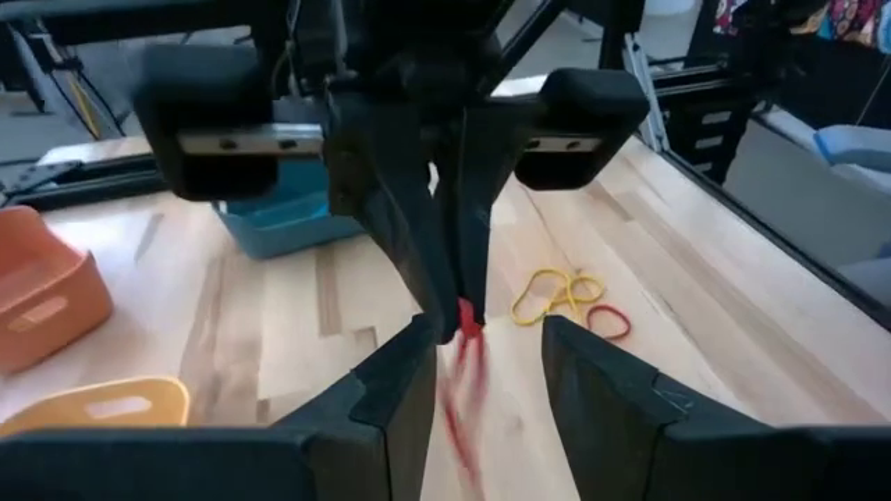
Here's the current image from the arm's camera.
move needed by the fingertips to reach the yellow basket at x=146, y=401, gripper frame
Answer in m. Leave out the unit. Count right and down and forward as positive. [-0.188, 0.115, 0.120]
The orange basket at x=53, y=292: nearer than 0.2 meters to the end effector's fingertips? no
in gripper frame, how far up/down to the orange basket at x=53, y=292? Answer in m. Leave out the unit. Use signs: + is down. 0.082
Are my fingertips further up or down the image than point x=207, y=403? up
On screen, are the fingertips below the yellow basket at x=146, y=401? no
